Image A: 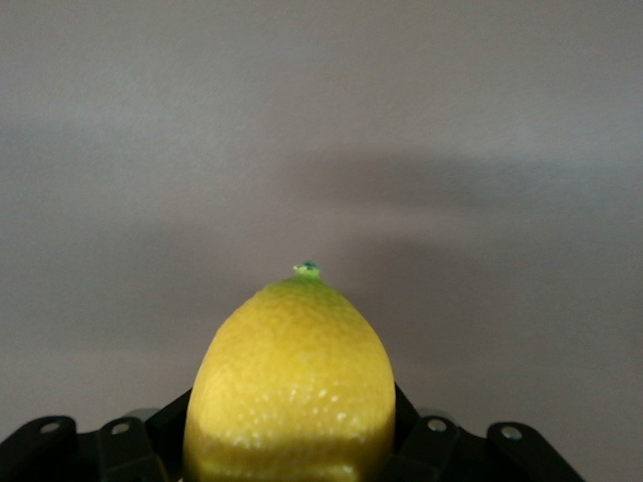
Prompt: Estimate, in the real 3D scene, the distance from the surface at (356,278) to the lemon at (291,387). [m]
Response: 0.162 m

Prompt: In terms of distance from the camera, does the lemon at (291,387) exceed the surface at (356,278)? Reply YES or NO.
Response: NO

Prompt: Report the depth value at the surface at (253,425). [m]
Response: 0.095 m

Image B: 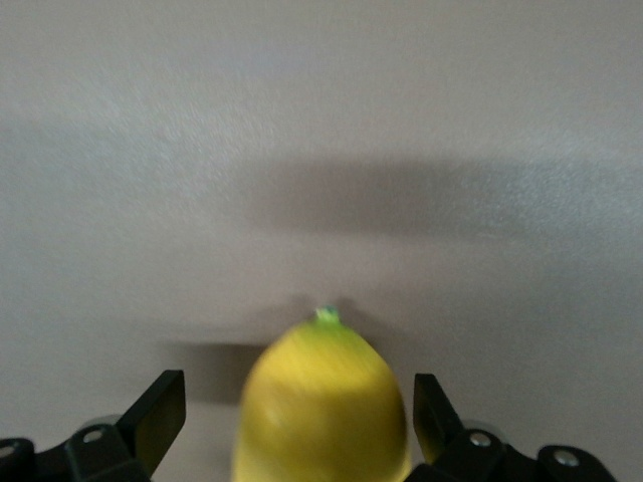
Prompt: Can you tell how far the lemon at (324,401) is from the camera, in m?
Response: 0.126 m

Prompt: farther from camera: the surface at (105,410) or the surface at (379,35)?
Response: The surface at (105,410)

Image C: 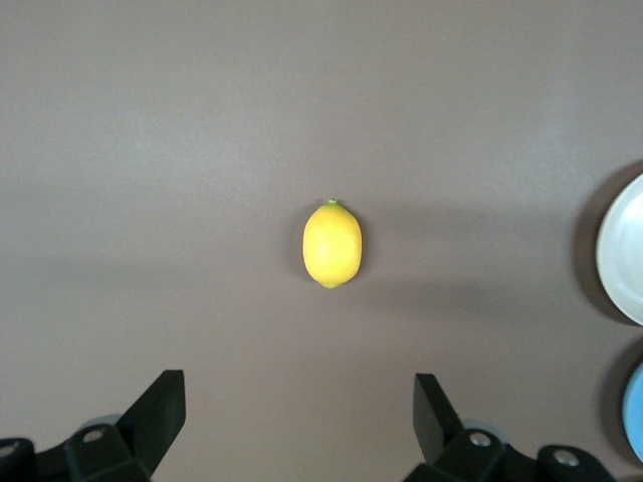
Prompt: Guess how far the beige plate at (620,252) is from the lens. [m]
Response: 0.432 m

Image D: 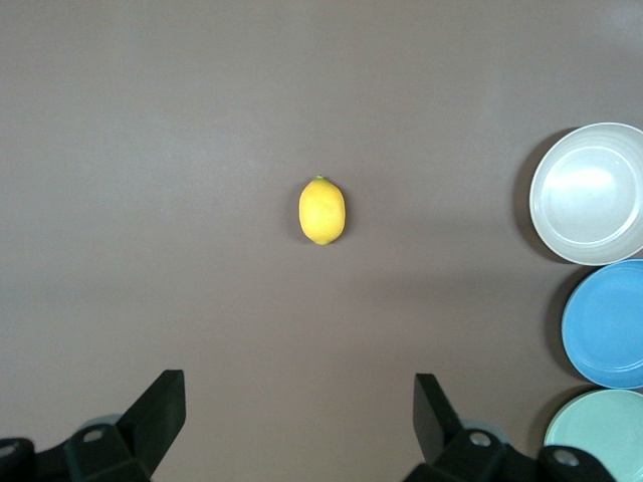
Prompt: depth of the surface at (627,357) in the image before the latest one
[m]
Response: 0.462 m

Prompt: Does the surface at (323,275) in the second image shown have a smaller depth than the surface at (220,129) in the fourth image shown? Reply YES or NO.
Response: YES

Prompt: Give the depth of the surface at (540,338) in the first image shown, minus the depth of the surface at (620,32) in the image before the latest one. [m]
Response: -0.137 m

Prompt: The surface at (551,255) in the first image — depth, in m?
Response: 0.257 m

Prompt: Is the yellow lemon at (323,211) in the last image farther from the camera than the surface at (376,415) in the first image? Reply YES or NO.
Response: YES

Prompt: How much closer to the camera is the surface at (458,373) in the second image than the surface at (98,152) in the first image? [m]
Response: 0.062 m

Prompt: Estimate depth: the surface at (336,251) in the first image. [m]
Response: 0.251 m

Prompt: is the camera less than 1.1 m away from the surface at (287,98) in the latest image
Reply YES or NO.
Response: YES

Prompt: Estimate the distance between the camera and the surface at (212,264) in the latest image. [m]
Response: 0.574 m

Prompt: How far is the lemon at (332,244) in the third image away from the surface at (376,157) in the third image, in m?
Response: 0.117 m

